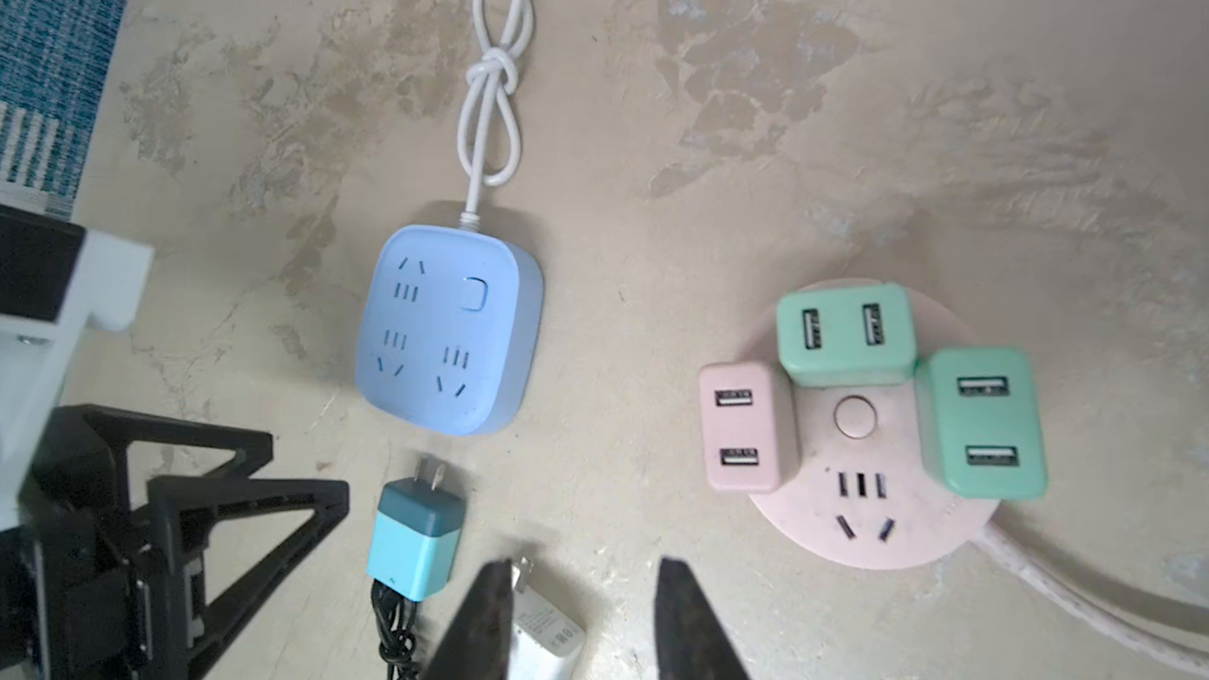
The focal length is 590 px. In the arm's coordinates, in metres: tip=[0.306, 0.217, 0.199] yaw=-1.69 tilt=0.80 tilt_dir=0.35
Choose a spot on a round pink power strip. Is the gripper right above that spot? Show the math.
Round pink power strip: at (853, 522)
Going straight down, the gripper lands at: (752, 497)
Offset right in the picture ~ 0.036 m
Offset up in the picture ~ -0.007 m
Picture right, in the arm's axes = (cos(yaw), sin(yaw)) = (cos(-1.69), sin(-1.69)) = (-0.119, -0.993)
Picture up, in the arm's axes = (-sin(yaw), cos(yaw)) = (0.993, -0.119)
Move = offset right * picture right + offset up * picture up = 0.036 * (-0.119, -0.993) + (-0.007) * (0.993, -0.119) = (-0.011, -0.035) m
Goal = tip + move = (0.306, 0.217) + (-0.011, -0.035) = (0.295, 0.182) m
Distance to move = sqrt((-0.011)**2 + (-0.035)**2) = 0.037 m
Lined up (within 0.02 m)? 0.037 >= 0.02, so no
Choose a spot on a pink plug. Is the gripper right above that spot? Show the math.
Pink plug: at (741, 427)
Going straight down, the gripper lands at: (752, 497)
Offset right in the picture ~ 0.006 m
Offset up in the picture ~ 0.026 m
Picture right, in the arm's axes = (cos(yaw), sin(yaw)) = (cos(-1.69), sin(-1.69)) = (-0.119, -0.993)
Picture up, in the arm's axes = (-sin(yaw), cos(yaw)) = (0.993, -0.119)
Move = offset right * picture right + offset up * picture up = 0.006 * (-0.119, -0.993) + 0.026 * (0.993, -0.119) = (0.025, -0.009) m
Goal = tip + move = (0.306, 0.217) + (0.025, -0.009) = (0.331, 0.208) m
Distance to move = sqrt(0.025**2 + (-0.009)**2) = 0.027 m
Lined up (within 0.02 m)? 0.027 >= 0.02, so no
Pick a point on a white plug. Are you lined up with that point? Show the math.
White plug: at (543, 665)
Going straight down, the gripper lands at: (752, 497)
Offset right in the picture ~ -0.094 m
Offset up in the picture ~ -0.071 m
Picture right, in the arm's axes = (cos(yaw), sin(yaw)) = (cos(-1.69), sin(-1.69)) = (-0.119, -0.993)
Picture up, in the arm's axes = (-sin(yaw), cos(yaw)) = (0.993, -0.119)
Move = offset right * picture right + offset up * picture up = -0.094 * (-0.119, -0.993) + (-0.071) * (0.993, -0.119) = (-0.059, 0.102) m
Goal = tip + move = (0.306, 0.217) + (-0.059, 0.102) = (0.247, 0.319) m
Distance to move = sqrt((-0.059)**2 + 0.102**2) = 0.118 m
Lined up (within 0.02 m)? 0.118 >= 0.02, so no
